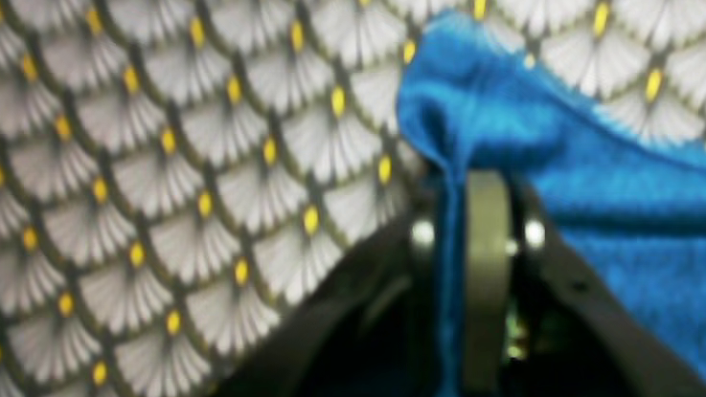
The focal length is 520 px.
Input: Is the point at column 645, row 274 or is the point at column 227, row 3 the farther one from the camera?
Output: point at column 227, row 3
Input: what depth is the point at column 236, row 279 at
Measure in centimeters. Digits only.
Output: 17.6
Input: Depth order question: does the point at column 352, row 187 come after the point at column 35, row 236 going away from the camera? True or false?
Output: false
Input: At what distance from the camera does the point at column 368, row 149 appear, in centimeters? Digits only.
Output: 17.2
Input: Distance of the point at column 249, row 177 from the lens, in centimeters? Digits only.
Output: 18.2
